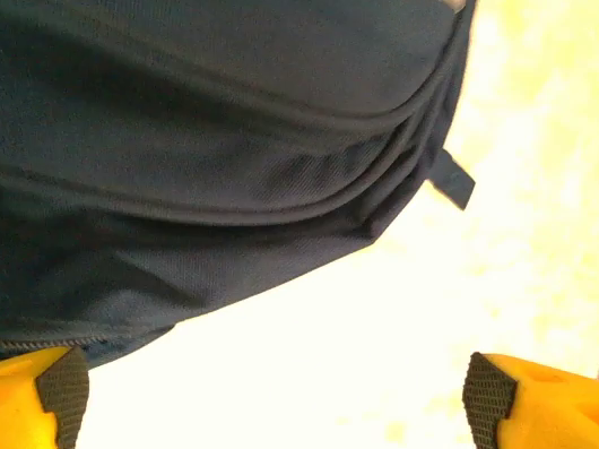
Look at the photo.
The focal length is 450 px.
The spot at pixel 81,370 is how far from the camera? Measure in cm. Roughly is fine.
9 cm
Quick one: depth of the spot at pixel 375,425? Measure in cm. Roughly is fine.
33 cm
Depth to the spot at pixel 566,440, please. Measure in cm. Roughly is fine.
7 cm
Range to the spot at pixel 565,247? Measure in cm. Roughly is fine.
45 cm
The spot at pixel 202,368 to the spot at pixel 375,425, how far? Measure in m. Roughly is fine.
0.16 m
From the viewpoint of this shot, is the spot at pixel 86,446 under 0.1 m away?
no
